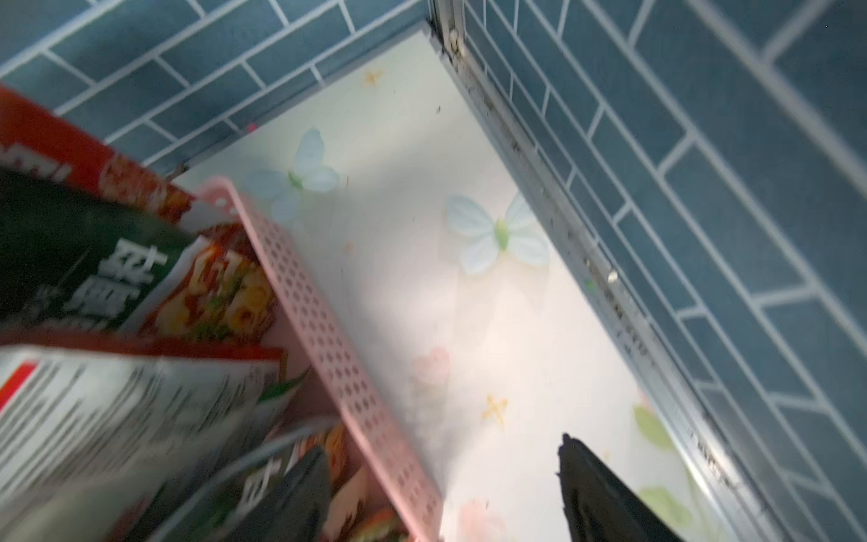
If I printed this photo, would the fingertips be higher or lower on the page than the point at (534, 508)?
In the photo, the fingertips appear higher than the point at (534, 508).
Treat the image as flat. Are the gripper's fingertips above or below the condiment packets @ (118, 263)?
The gripper's fingertips appear below the condiment packets @ (118, 263) in the image.
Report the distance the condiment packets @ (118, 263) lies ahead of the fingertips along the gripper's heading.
9.5 centimeters in the pointing direction.
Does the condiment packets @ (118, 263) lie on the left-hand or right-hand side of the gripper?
That's left.
